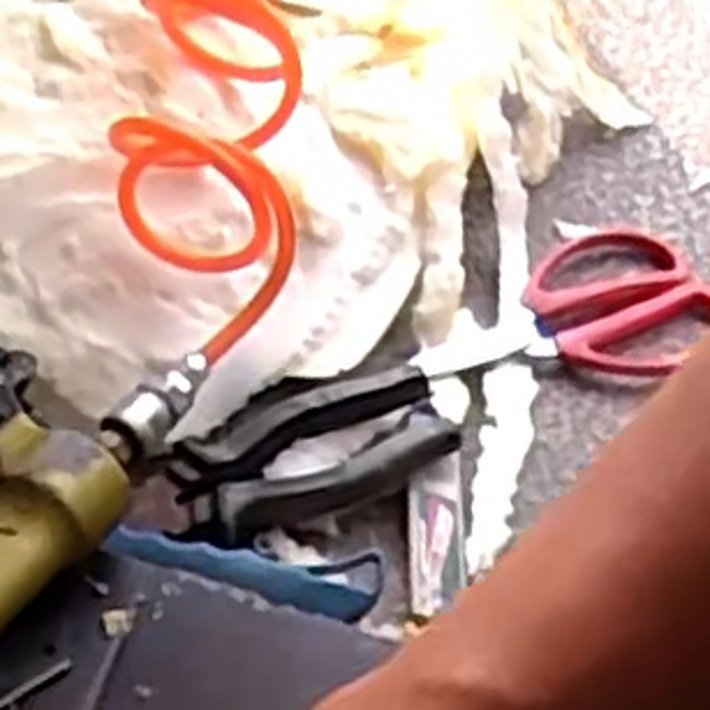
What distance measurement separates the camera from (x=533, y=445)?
684mm

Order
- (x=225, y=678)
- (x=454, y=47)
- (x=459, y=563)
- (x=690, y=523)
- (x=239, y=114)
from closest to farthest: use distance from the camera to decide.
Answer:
(x=690, y=523) < (x=225, y=678) < (x=459, y=563) < (x=239, y=114) < (x=454, y=47)

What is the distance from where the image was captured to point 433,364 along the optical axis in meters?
0.695

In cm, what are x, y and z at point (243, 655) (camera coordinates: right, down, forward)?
(-4.0, 10.7, 53.1)

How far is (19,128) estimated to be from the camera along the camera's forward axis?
0.638m

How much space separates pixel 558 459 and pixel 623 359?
0.235 feet

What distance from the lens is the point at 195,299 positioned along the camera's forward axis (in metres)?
0.667

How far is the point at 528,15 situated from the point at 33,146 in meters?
0.315

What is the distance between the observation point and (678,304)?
2.461 feet

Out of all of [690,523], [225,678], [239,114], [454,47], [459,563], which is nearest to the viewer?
[690,523]

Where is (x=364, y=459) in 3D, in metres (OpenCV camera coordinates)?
(0.004, 0.045, 0.645)

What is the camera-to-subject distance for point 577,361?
71.5cm

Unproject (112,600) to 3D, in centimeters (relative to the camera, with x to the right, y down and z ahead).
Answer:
(-8.9, 8.9, 53.4)

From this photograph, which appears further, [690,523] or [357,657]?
[357,657]

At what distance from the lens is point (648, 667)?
0.313m

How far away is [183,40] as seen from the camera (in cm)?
69.8

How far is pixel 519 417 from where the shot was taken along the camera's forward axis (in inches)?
27.31

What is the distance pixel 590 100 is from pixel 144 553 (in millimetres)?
422

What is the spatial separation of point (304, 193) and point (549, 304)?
0.137 meters

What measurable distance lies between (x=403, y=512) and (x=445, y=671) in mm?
328

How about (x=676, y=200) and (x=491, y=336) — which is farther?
(x=676, y=200)

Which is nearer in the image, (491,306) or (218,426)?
(218,426)

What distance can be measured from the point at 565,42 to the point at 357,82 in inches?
6.09
